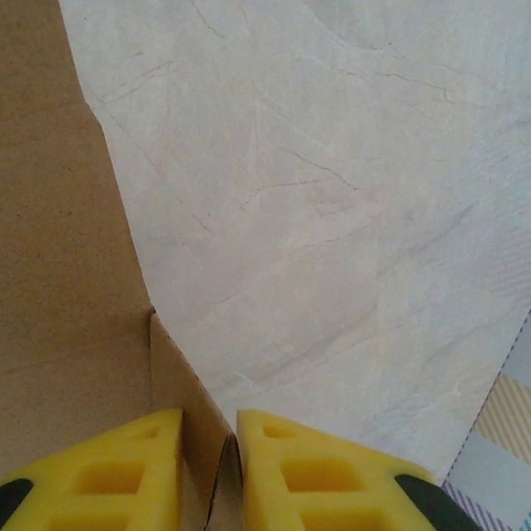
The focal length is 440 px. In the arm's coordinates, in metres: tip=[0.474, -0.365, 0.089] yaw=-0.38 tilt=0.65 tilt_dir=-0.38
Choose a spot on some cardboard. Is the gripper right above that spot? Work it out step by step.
Cardboard: pixel (3, 290)
Where the gripper would land: (168, 389)
Offset right in the picture ≈ -0.023 m
Offset up in the picture ≈ 0.017 m
Picture right, in the arm's axes = (cos(yaw), sin(yaw)) = (cos(-0.38), sin(-0.38)) = (0.929, -0.371)
Picture up, in the arm's axes = (-sin(yaw), cos(yaw)) = (0.371, 0.929)
Move = offset right · picture right + offset up · picture up = -0.023 · (0.929, -0.371) + 0.017 · (0.371, 0.929) = (-0.015, 0.024) m
Goal = tip + move = (0.474, -0.365) + (-0.015, 0.024) = (0.459, -0.341) m
Length of the move = √((-0.015)² + 0.024²) = 0.028 m
Lined up (within 0.02 m)? 0.028 ≥ 0.02, so no
